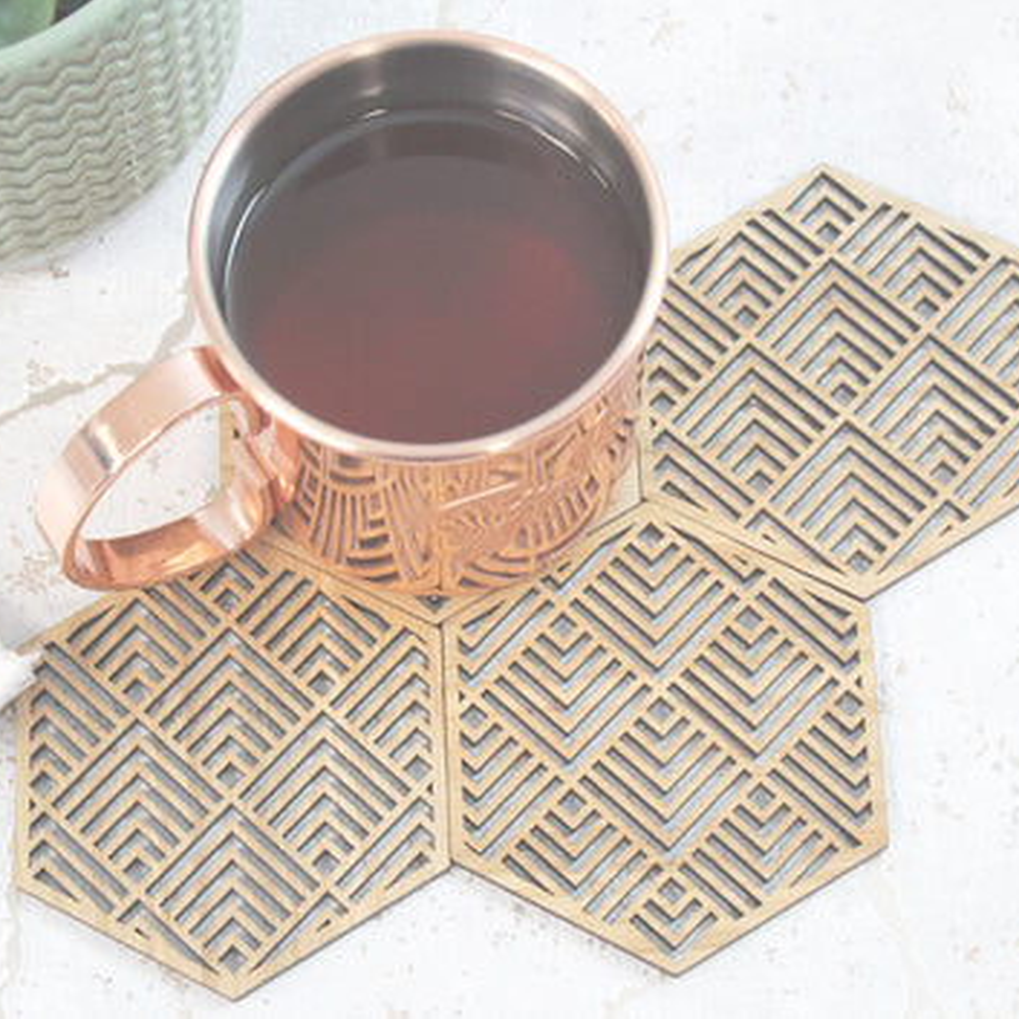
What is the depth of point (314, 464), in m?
0.505
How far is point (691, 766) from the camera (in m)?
0.573
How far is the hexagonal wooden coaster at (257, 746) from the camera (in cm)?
57.6
